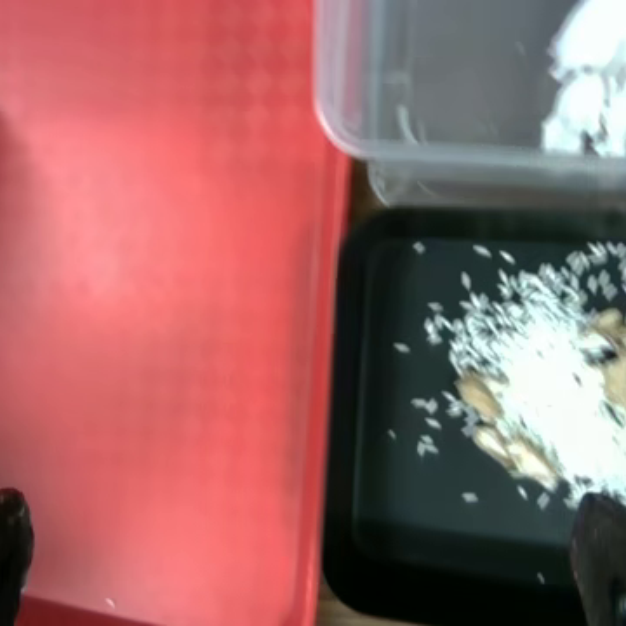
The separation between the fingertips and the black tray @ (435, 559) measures 22.2 cm.
